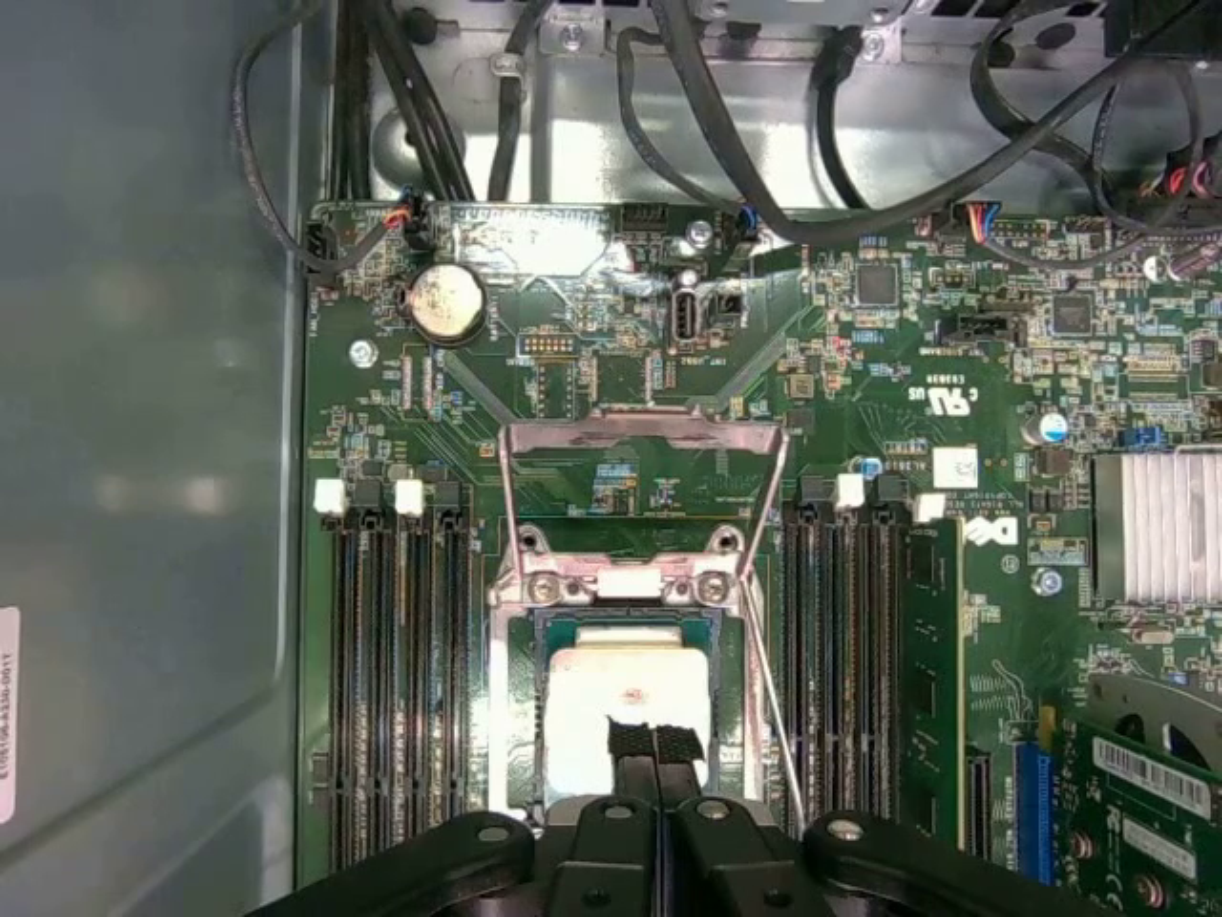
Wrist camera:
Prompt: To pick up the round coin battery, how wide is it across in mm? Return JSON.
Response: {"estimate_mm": 21}

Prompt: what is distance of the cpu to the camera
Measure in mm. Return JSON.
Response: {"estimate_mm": 198}

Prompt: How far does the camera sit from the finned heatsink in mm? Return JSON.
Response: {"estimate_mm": 208}

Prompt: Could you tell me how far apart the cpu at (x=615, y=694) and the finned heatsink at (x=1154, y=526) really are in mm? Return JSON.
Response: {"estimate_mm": 156}

